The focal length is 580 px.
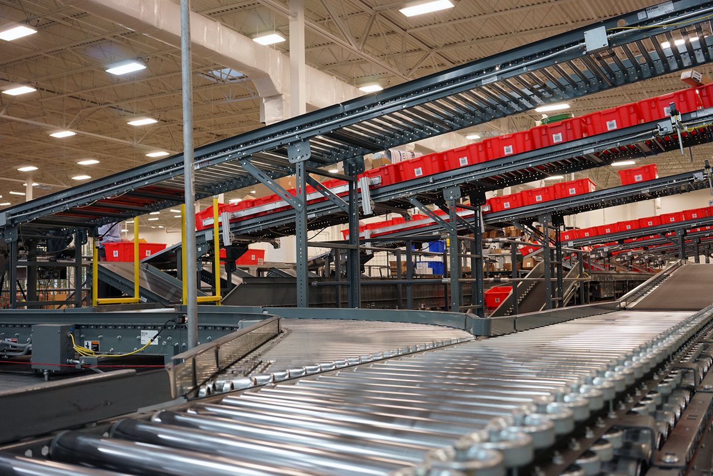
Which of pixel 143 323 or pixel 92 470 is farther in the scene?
pixel 143 323

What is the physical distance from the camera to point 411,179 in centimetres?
923

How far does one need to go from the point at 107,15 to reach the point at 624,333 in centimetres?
927

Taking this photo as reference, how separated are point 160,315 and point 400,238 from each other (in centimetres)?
407

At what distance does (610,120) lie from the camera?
798 centimetres

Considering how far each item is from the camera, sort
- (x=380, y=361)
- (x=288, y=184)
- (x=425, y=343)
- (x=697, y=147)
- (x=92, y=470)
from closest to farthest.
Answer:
(x=92, y=470)
(x=380, y=361)
(x=425, y=343)
(x=288, y=184)
(x=697, y=147)

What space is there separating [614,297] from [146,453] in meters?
16.1

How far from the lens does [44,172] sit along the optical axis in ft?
92.8

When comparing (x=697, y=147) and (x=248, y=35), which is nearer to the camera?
(x=248, y=35)

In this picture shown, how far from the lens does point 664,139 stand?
8391mm

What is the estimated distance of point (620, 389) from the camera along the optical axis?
1.56 metres

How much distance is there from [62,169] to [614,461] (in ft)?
99.9

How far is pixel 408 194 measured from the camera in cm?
935

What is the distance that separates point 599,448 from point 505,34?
16.1 m

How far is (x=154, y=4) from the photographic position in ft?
32.7

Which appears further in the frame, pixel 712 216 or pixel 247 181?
pixel 712 216

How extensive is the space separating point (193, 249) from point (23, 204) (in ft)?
25.8

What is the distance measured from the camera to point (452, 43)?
16.5 metres

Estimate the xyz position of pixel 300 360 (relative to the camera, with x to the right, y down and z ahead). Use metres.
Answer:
(-0.27, 0.60, 2.85)

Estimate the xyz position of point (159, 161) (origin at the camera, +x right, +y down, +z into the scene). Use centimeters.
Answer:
(-280, -108, 829)

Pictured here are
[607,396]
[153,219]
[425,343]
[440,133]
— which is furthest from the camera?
[153,219]

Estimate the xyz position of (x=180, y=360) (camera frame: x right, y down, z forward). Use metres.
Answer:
(-0.68, 0.47, 2.26)

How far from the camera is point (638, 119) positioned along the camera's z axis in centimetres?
791
